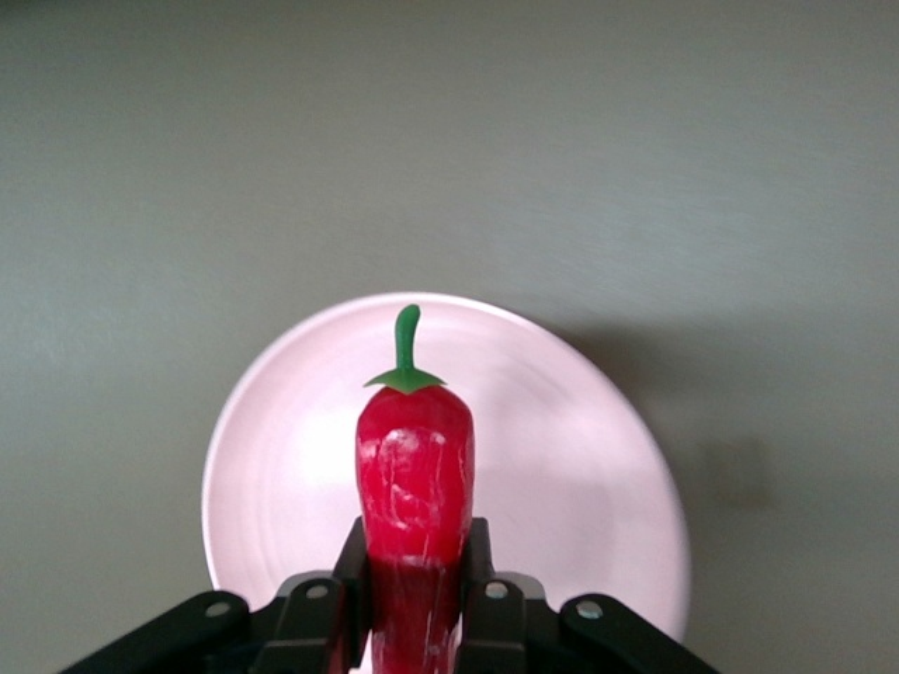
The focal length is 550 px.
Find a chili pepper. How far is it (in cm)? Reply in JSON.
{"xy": [413, 478], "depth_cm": 12.1}
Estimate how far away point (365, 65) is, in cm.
23.7
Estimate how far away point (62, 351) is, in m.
0.294
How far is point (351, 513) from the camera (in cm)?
24.3
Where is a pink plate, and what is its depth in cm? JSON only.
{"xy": [590, 464], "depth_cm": 21.1}
